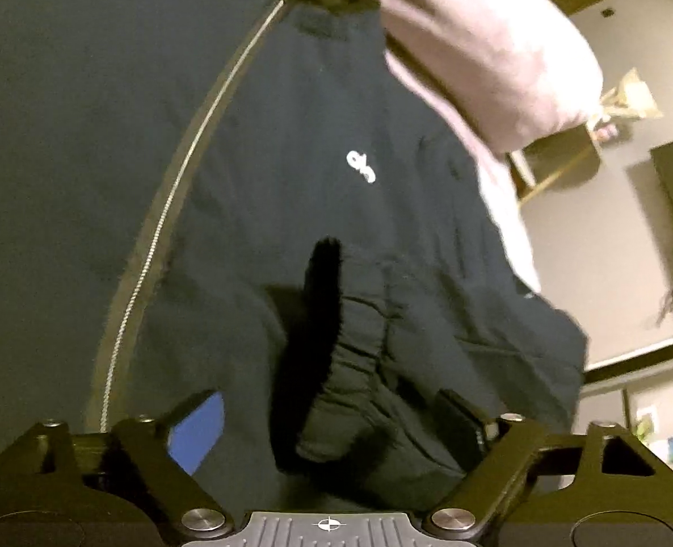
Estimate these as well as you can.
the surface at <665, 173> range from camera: 1.485 meters.
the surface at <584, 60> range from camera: 0.526 meters.
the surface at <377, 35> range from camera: 0.379 meters.
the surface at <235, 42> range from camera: 0.244 meters.
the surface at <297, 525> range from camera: 0.059 meters.
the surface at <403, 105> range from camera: 0.367 meters.
